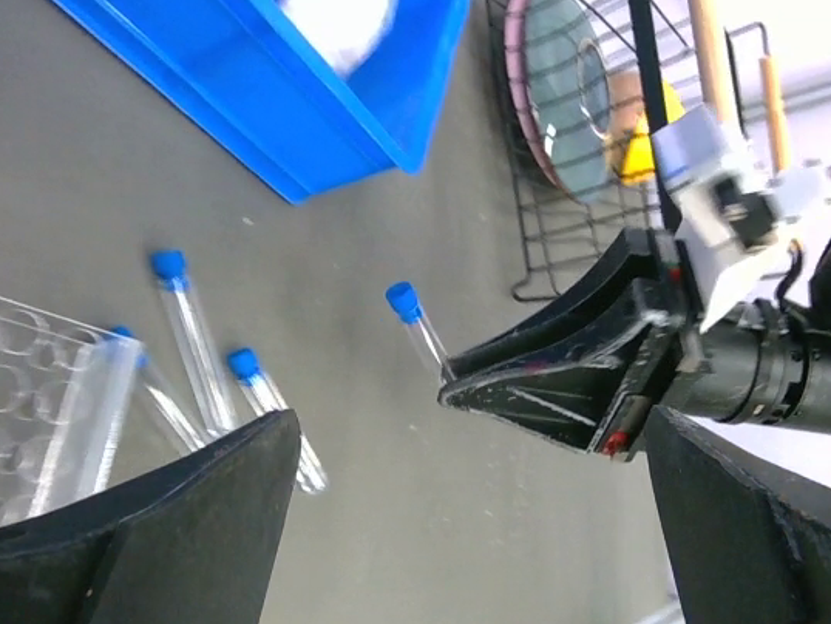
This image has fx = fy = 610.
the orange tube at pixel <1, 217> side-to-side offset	no orange tube in this image
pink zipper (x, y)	not found
